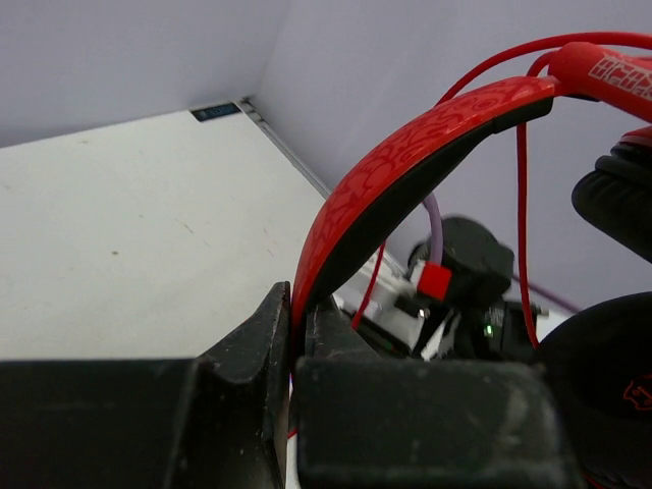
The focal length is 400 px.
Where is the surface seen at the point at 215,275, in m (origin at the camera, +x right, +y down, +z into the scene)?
(-0.151, 0.040, 0.588)

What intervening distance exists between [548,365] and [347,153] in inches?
26.70

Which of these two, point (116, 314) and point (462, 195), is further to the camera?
point (462, 195)

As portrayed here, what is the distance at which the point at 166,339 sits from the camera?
50.7 cm

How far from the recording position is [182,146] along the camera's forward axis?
2.291ft

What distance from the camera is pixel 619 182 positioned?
11.8cm

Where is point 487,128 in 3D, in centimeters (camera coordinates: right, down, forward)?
(4.2, -2.9, 9.8)

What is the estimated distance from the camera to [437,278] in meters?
0.293

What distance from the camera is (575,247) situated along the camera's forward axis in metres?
0.614

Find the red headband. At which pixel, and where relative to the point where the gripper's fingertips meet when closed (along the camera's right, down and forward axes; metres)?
(408,153), offset (0.028, -0.041, -0.049)

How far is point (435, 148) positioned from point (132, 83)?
658mm

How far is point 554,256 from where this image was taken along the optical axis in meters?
0.638

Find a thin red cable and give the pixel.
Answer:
(524,223)

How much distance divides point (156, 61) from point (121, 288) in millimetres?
362

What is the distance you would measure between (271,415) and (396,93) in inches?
27.28

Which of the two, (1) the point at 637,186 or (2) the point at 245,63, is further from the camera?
(2) the point at 245,63

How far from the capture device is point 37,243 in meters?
0.498

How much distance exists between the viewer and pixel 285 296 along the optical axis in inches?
4.98

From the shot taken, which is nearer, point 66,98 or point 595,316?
point 595,316
